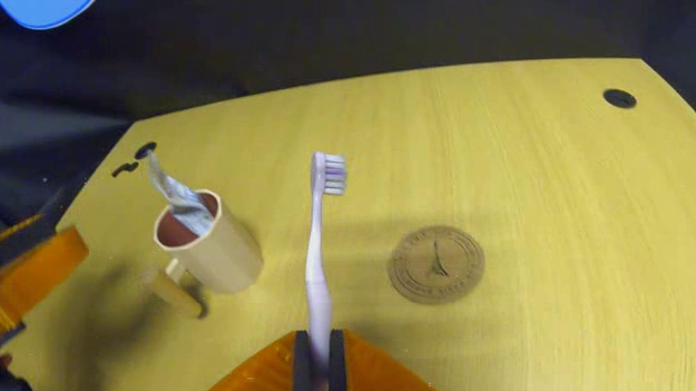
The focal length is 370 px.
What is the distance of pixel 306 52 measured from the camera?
551mm

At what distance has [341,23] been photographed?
49.1 cm

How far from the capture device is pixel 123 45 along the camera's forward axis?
482 millimetres

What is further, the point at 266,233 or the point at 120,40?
the point at 120,40

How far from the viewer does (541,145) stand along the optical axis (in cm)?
41.4

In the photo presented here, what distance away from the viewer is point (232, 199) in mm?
480

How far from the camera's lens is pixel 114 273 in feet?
1.392

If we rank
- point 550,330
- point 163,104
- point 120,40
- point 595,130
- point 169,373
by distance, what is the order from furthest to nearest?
point 163,104 > point 120,40 > point 595,130 > point 169,373 > point 550,330

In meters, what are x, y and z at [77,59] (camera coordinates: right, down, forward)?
(-0.503, -0.290, 0.485)

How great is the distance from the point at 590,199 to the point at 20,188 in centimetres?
118.6

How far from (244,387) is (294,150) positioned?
46.3 cm

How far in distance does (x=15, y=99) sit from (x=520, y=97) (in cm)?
99.6

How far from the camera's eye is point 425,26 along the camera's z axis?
0.491 metres

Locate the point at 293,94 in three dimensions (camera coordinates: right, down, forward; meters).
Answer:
(-0.102, -0.222, 0.661)

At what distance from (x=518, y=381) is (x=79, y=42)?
0.813m

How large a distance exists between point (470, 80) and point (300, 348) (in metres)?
0.561

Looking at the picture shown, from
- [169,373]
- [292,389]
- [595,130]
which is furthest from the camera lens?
[595,130]

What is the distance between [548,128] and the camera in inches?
17.01

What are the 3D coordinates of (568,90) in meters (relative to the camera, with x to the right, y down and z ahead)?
(0.364, -0.183, 0.477)

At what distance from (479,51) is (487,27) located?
0.057m

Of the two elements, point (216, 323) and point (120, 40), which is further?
point (120, 40)

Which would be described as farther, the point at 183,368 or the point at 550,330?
the point at 183,368

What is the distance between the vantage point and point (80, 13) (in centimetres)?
39.1
